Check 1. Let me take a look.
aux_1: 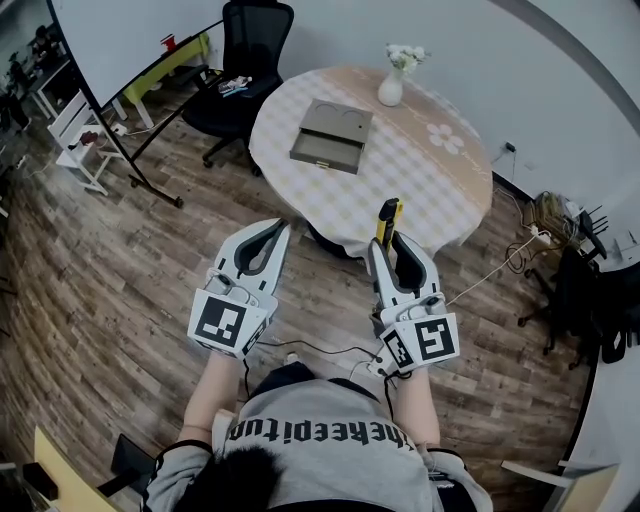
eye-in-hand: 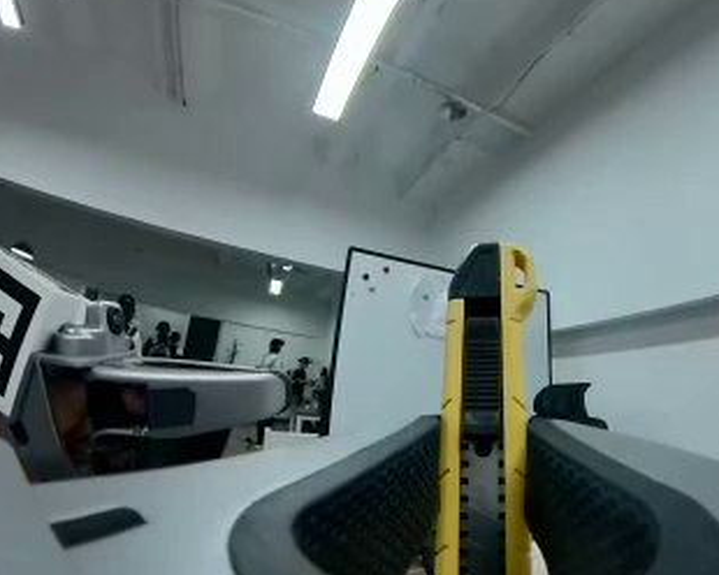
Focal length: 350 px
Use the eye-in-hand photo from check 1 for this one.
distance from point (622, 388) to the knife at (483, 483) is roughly 1.9 metres
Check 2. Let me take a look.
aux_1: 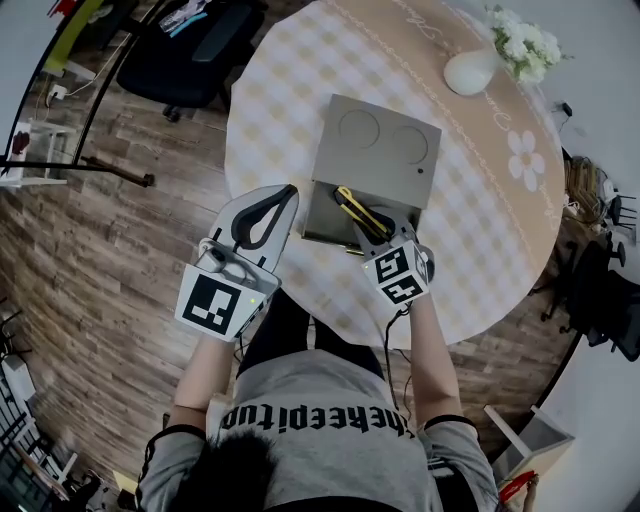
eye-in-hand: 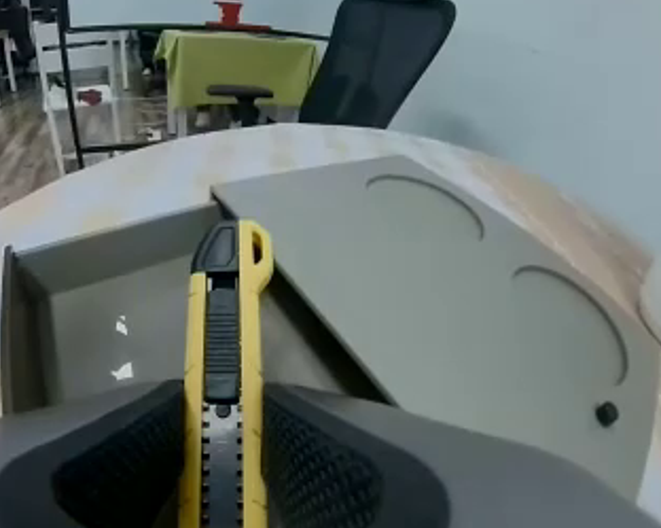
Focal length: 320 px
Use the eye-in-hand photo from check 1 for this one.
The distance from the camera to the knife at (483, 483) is 0.1 metres.
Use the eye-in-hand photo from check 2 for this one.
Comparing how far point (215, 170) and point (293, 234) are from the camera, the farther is point (215, 170).
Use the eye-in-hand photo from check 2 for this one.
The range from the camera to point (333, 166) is 0.2 metres.
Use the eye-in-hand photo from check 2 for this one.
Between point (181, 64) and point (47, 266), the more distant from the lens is point (181, 64).
